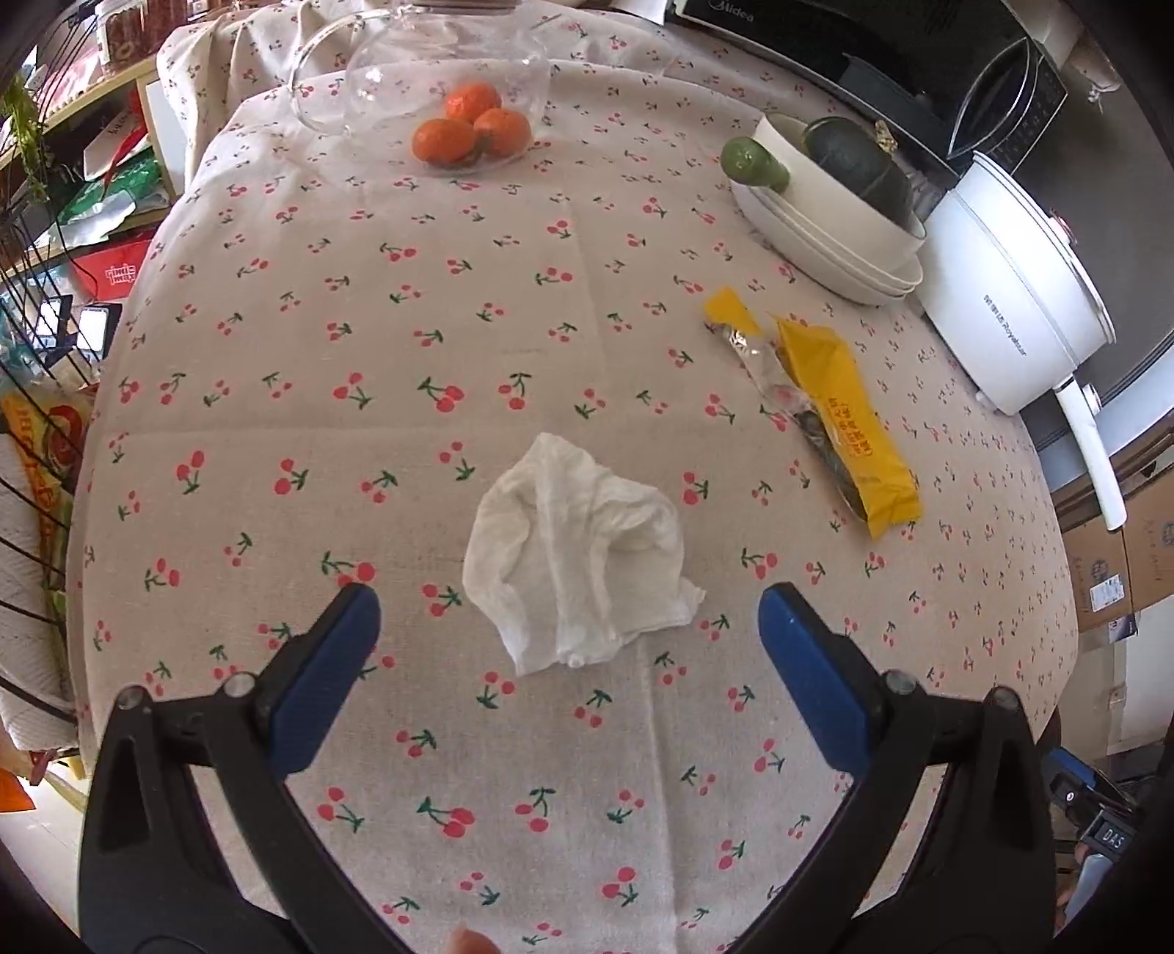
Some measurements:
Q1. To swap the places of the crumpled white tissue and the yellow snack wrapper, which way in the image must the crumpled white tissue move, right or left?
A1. right

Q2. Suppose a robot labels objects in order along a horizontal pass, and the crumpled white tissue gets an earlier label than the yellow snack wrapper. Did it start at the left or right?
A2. left

